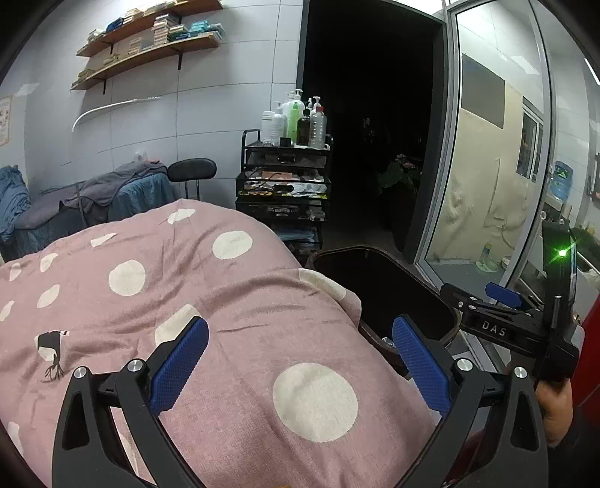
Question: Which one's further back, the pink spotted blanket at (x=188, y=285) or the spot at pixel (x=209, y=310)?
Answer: The pink spotted blanket at (x=188, y=285), it's more distant.

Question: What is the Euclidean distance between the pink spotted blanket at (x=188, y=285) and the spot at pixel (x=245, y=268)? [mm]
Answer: I get 99 millimeters.

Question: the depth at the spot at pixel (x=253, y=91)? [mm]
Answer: 1074 millimeters.

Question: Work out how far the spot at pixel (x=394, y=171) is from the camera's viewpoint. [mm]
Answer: Close to 2012 millimeters.

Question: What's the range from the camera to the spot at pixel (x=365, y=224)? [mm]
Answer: 2452 millimeters from the camera.

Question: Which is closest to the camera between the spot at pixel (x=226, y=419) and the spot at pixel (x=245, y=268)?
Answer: The spot at pixel (x=226, y=419) is the nearer one.

